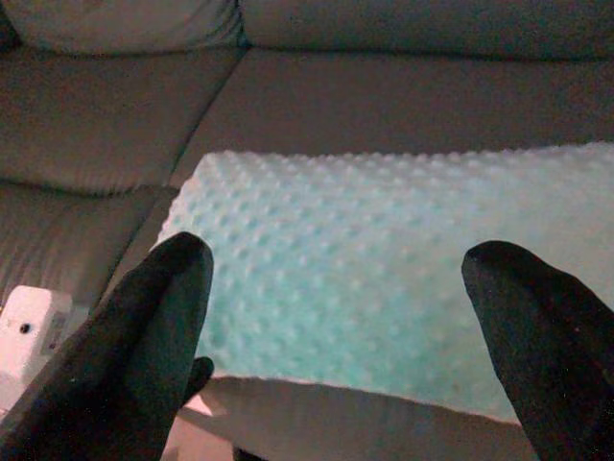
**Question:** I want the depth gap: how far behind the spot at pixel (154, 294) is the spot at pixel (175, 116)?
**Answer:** approx. 45 cm

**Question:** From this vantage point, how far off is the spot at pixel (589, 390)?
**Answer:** approx. 6 cm

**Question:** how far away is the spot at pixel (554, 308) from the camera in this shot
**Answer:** approx. 7 cm

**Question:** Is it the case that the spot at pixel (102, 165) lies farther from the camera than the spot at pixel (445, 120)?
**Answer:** yes

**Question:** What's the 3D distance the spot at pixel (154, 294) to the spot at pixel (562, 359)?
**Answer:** approx. 7 cm

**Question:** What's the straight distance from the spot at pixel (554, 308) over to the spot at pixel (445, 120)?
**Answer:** approx. 37 cm

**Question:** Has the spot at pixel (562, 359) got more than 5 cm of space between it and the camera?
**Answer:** yes

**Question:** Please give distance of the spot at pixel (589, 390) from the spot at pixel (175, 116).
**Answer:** approx. 54 cm

